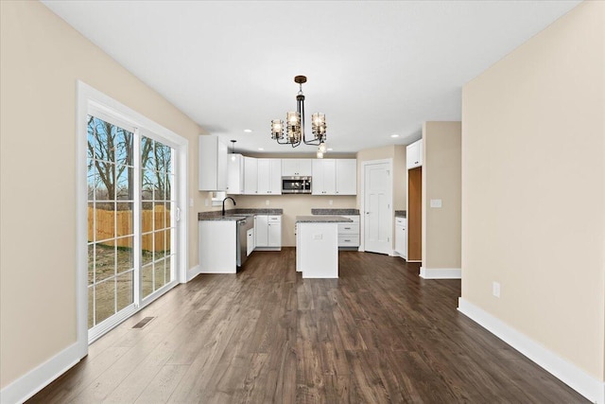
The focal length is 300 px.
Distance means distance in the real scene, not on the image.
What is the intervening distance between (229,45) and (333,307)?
2772mm

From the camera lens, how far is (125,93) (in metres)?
2.82

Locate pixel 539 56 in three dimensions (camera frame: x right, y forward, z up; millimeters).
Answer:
(1792, 2250, 1102)

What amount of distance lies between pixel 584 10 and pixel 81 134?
11.7 feet

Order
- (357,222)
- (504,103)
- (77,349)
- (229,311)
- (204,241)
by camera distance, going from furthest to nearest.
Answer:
(357,222) → (204,241) → (229,311) → (504,103) → (77,349)

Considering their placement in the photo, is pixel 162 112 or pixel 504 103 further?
pixel 162 112

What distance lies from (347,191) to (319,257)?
10.0 ft

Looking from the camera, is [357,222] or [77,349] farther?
[357,222]

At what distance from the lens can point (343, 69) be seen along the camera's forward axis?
2.83 m

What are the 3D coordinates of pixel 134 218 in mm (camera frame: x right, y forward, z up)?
(-1815, 3217, -174)

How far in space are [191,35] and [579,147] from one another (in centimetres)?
280

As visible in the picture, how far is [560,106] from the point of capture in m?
2.06

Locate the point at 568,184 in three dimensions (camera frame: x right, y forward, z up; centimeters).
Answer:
(178, 199, 11)

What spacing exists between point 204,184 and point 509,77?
4.22 meters

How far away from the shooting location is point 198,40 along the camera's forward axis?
2.31 metres

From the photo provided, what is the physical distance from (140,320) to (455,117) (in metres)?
4.80

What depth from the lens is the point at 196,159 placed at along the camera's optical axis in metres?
4.84

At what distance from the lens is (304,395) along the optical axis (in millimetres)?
1798

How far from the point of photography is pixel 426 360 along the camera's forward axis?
2.21 m

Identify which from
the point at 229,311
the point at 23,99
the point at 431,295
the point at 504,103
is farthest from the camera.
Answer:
the point at 431,295

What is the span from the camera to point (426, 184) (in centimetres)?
457

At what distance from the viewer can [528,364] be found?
2.17 m

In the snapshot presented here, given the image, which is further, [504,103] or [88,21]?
[504,103]
